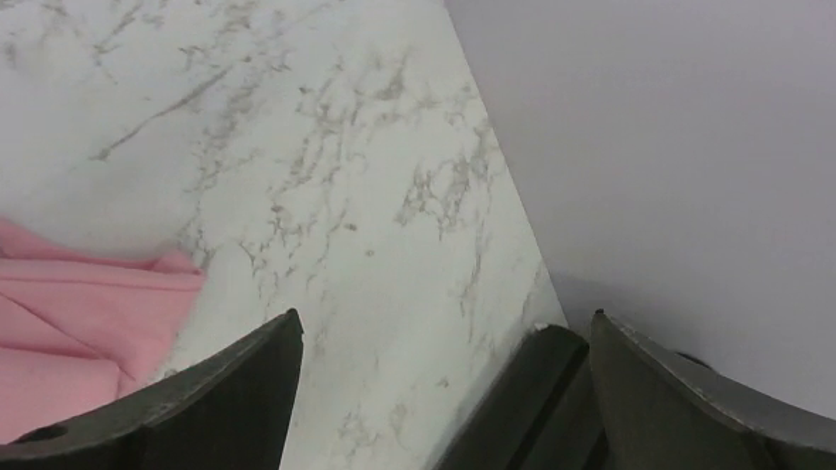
If this photo were mirrored left to right, would the part of the pink cloth near (89, 324) end up on the left half? No.
Is the horizontal gap from the pink cloth near (89, 324) to the right edge bigger than half the image width? Yes.
